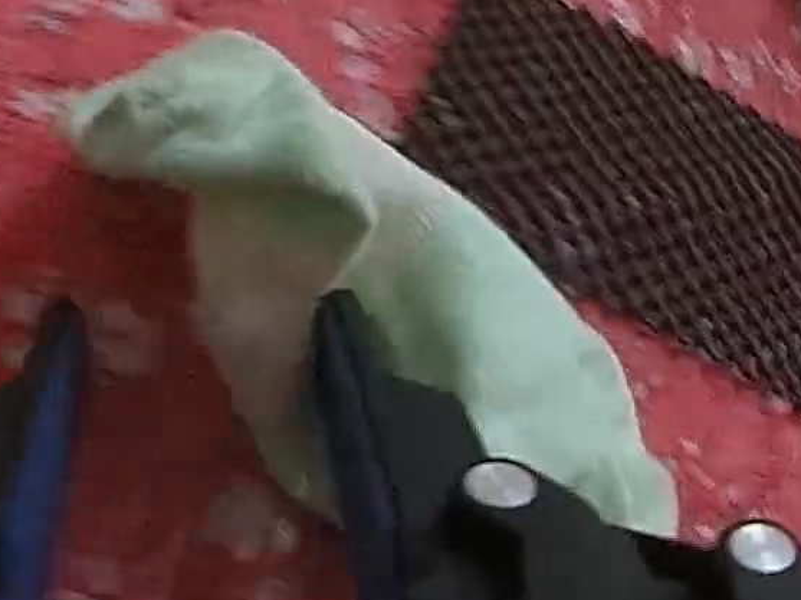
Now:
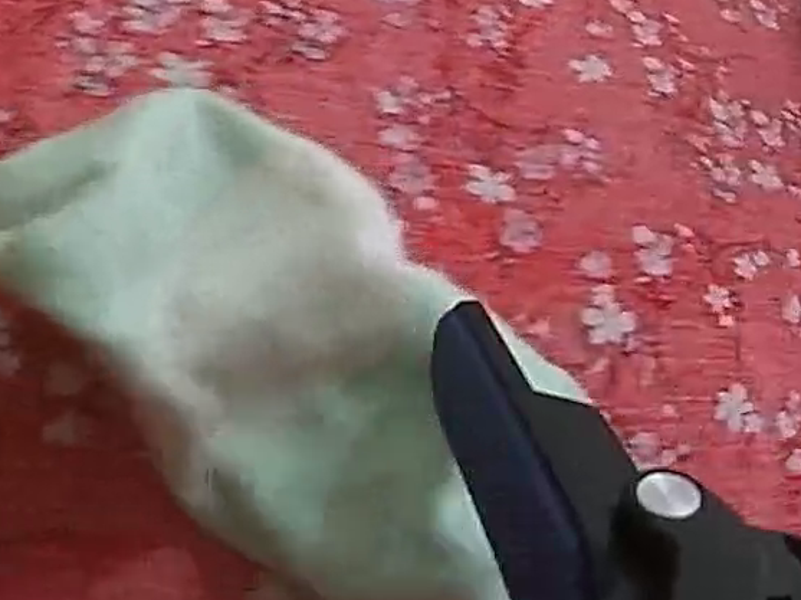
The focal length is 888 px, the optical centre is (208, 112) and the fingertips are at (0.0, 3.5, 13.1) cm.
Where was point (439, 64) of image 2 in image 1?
[399, 0]
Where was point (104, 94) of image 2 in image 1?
[61, 30]
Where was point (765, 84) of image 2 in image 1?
[735, 25]
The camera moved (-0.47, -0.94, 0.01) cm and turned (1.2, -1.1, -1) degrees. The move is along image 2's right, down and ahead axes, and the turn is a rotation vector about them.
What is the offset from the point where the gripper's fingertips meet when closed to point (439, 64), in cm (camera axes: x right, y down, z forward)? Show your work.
Same point in image 1: (399, 0)
Lens distortion: small
Corrected for the turn = (399, 0) rotated by (-1.2, 1.1, 1) degrees = (418, 22)
Parallax in y = 22 - 64 = -42 px
Pixels from centre = 22 - 112 = -90 px
Depth = (focal length * move down - pixels from centre * move ahead) / parallax = (888 * (-0.94) - (-90) * 0.01) / (-42) = (-834.72 - (-0.9)) / (-42) = -833.82 / (-42) = 19.9 cm
Right of the camera = (x - centre x) * depth / focal length = (439 - 208) * 19.9 / 888 = 5.2 cm
Down from the camera = (y - centre y) * depth / focal length = (64 - 112) * 19.9 / 888 = -1.1 cm
Offset = (right, down, depth) - fingertips = (5.2, -1.1, 19.9) - (0.0, 3.5, 13.1) = (5.2, -4.6, 6.8) cm
Would closing now pinch that exact spot? no
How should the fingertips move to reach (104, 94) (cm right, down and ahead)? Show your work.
Same point in image 1: (61, 30)
Lens distortion: small
Corrected for the turn = (61, 30) rotated by (-1.2, 1.1, 1) degrees = (80, 47)
Parallax in y = 47 - 94 = -47 px
Pixels from centre = 47 - 112 = -65 px
Depth = (focal length * move down - pixels from centre * move ahead) / parallax = (888 * (-0.94) - (-65) * 0.01) / (-47) = (-834.72 - (-0.65)) / (-47) = -834.07 / (-47) = 17.7 cm
Right of the camera = (x - centre x) * depth / focal length = (104 - 208) * 17.7 / 888 = -2.1 cm
Down from the camera = (y - centre y) * depth / focal length = (94 - 112) * 17.7 / 888 = -0.4 cm
Offset = (right, down, depth) - fingertips = (-2.1, -0.4, 17.7) - (0.0, 3.5, 13.1) = (-2.1, -3.9, 4.6) cm
Would closing now pinch that exact spot? no
